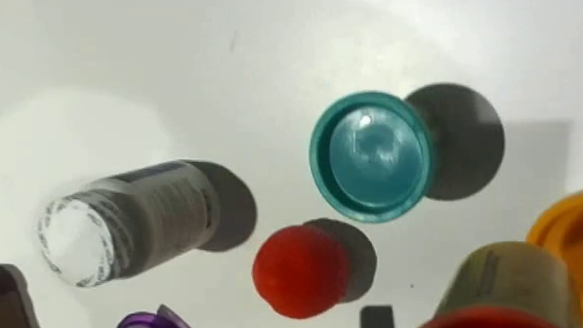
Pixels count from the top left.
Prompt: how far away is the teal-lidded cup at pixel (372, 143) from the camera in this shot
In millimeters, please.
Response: 281 mm.

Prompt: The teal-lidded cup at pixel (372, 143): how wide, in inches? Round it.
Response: 2 in.

